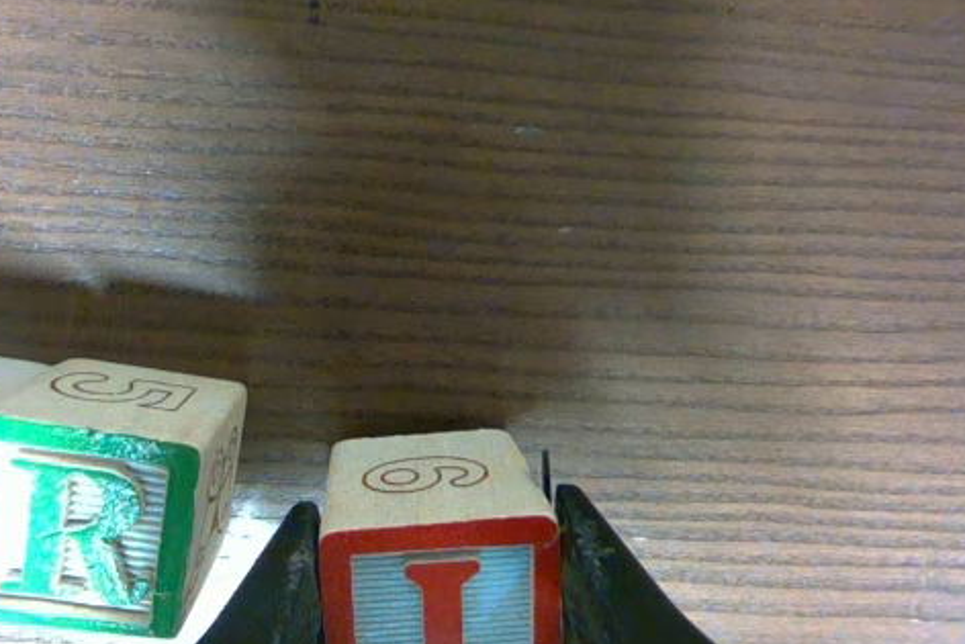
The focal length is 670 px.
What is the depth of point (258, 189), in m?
0.107
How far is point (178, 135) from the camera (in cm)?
10.5
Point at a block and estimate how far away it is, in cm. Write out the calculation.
Pixel: (438, 540)
Edges: (319, 561), (559, 557)
Apparent size = sqrt((559 - 319)**2 + (561 - 557)**2) = 240 px
True size ~ 2.9 cm
Depth = focal length * true size / apparent size = 670 * 2.9 / 240 = 8.1 cm
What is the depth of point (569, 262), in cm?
11.3
